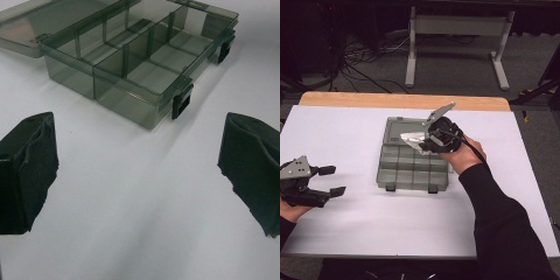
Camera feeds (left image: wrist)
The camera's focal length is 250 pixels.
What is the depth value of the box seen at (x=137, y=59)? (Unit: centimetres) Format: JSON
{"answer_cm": 28.0}
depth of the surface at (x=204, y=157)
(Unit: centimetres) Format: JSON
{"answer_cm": 21.2}
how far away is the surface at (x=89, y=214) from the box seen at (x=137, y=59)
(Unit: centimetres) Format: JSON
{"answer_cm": 18.0}
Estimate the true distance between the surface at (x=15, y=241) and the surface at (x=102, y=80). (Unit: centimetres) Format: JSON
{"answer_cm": 13.7}
